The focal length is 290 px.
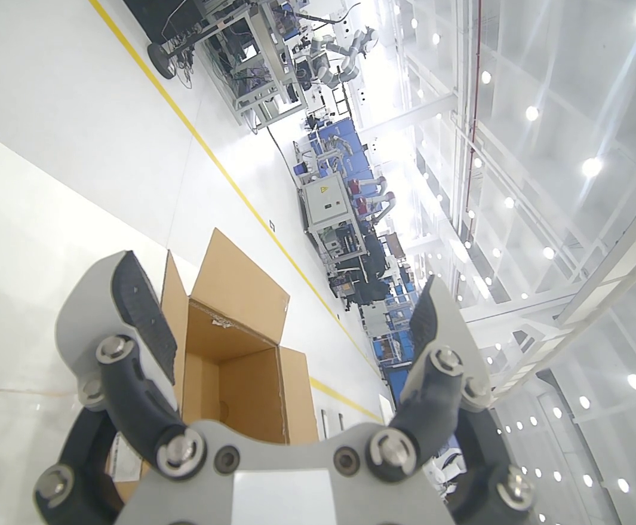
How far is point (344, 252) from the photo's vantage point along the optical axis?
544.8 centimetres

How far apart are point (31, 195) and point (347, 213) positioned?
464.8cm

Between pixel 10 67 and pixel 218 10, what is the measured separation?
8.013 feet

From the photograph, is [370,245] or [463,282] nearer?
[370,245]

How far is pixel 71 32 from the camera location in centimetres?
120.9

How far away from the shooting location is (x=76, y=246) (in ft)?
1.354

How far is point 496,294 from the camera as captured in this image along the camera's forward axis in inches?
280.52

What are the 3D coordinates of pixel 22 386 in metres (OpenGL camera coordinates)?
(-0.350, -0.148, -0.290)

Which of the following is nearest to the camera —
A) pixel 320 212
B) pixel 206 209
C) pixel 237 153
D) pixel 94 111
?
pixel 94 111

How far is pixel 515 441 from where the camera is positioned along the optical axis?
7.662m

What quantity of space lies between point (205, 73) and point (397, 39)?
538.9cm

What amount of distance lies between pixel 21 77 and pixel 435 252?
754.8 cm

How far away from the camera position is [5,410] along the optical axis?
266mm

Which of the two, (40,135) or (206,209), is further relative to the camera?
(206,209)

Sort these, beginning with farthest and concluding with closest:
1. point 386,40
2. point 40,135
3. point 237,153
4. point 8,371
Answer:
point 386,40, point 237,153, point 40,135, point 8,371

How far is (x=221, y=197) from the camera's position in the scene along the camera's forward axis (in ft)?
7.688

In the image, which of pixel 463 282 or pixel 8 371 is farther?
pixel 463 282

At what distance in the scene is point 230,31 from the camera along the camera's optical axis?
10.333 feet

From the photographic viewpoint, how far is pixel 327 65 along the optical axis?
3.639 m

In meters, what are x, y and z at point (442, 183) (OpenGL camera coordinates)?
(2.962, 1.885, -6.972)

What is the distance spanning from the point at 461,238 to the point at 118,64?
7316mm

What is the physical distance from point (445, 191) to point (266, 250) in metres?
5.620

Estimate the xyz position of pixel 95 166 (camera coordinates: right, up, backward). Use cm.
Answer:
(-101.0, 43.8, -118.5)
